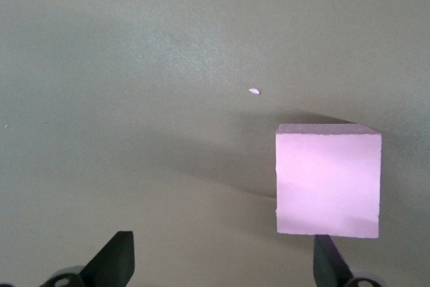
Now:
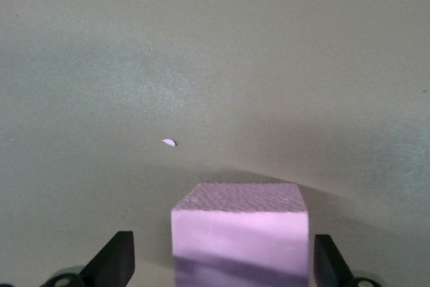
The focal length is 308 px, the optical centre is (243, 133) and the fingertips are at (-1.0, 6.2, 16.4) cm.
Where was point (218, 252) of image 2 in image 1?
[311, 165]
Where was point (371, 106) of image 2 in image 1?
[426, 58]
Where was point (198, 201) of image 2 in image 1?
[290, 130]
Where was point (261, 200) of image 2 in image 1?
[339, 130]
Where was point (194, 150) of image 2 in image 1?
[275, 97]
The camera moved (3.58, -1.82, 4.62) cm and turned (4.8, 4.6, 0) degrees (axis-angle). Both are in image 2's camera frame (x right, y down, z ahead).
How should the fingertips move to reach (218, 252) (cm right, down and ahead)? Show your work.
Same point in image 1: (311, 165)
Lens distortion: small
Corrected for the turn = (311, 165) rotated by (-4.8, -4.6, 0) degrees = (286, 191)
Disparity in x = 286 − 218 = 68 px
Pixels from centre = 286 − 243 = 43 px
Depth = (focal length × move right − pixels from centre × move ahead) / disparity = (308 × 3.58 − 43 × 4.62) / 68 = (1102.64 − 198.66) / 68 = 903.98 / 68 = 13.3 cm
Right of the camera = (x − centre x) × depth / focal length = (218 − 243) × 13.3 / 308 = -1.1 cm
Down from the camera = (y − centre y) × depth / focal length = (252 − 133) × 13.3 / 308 = 5.1 cm
Offset = (right, down, depth) − fingertips = (-1.1, 5.1, 13.3) − (-1.0, 6.2, 16.4) = (-0.1, -1.1, -3.1) cm
Between the fingers? maybe
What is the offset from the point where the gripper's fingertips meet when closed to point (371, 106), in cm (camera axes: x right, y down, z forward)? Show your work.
Same point in image 1: (426, 58)
Lens distortion: small, but the shift is too small to rely on once the turn is undone
Depth by eye ≈ 18.0 cm
Right of the camera = (x − centre x) × depth / focal length = (371 − 243) × 18.0 / 308 = 7.5 cm
Down from the camera = (y − centre y) × depth / focal length = (106 − 133) × 18.0 / 308 = -1.6 cm
Offset = (right, down, depth) − fingertips = (7.5, -1.6, 18.0) − (-1.0, 6.2, 16.4) = (8.5, -7.8, 1.6) cm
Between the fingers? no
